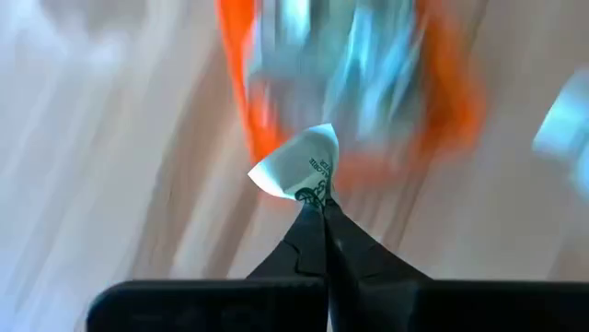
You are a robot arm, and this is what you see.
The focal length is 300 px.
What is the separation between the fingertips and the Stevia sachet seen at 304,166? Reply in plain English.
The separation between the fingertips and the Stevia sachet seen at 304,166 measures 22 millimetres.
